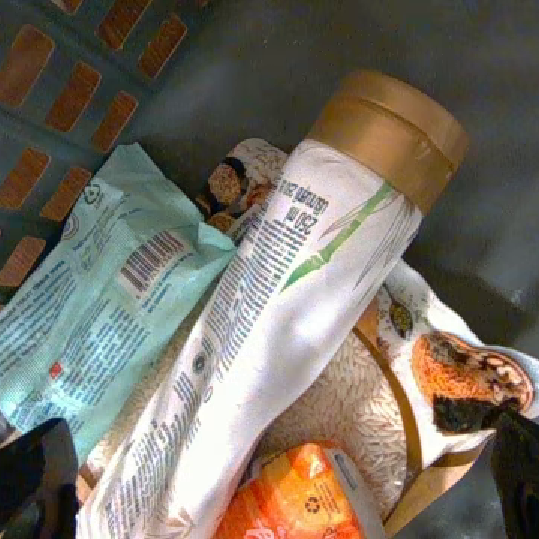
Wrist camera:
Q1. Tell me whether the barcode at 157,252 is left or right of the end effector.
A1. left

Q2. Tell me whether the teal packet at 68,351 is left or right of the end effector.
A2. left

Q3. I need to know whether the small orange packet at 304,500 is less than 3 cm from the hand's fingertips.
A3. no

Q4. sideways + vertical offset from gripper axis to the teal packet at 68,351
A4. left: 3.2 in / down: 1.4 in

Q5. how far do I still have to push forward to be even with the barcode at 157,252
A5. ~3.5 in

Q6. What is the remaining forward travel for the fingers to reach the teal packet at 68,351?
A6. ~3.1 in

